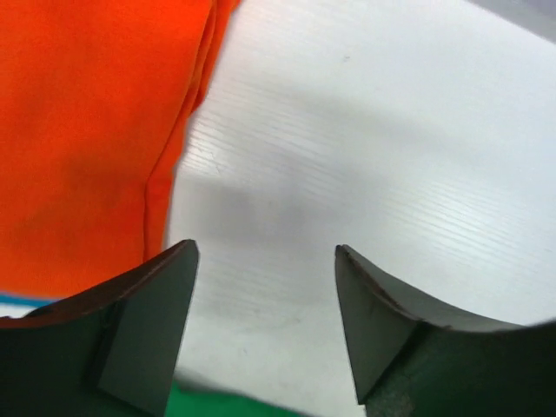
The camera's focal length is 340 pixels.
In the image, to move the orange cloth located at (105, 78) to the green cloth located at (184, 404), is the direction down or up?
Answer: down
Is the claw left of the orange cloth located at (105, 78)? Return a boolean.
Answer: false
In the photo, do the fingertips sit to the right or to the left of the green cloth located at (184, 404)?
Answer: right
